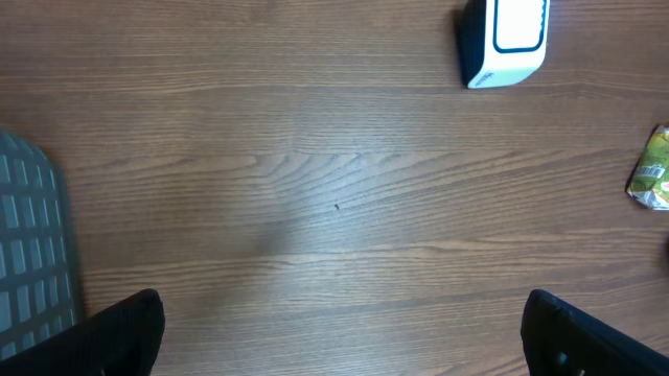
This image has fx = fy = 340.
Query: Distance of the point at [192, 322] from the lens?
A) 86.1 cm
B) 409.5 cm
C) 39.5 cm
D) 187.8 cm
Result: C
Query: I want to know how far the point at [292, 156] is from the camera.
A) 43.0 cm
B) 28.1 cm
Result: A
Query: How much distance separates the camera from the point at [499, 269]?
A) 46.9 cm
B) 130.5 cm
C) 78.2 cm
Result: A
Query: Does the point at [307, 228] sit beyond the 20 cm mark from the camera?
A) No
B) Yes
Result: B
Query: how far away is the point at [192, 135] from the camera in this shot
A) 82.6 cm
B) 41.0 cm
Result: B
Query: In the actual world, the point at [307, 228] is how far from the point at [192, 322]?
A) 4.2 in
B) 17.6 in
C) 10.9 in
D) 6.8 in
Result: D
